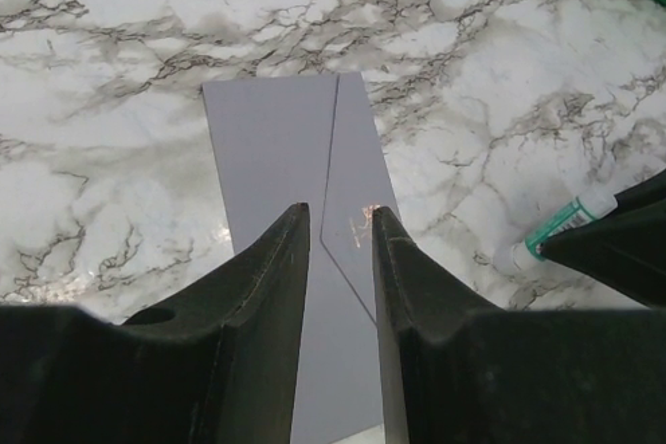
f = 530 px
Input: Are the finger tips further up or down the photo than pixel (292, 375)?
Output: up
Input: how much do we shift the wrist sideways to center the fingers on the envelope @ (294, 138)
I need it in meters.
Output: left by 0.036m
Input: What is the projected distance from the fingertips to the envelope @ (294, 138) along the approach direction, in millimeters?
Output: about 141mm
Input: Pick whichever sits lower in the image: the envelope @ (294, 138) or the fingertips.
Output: the fingertips
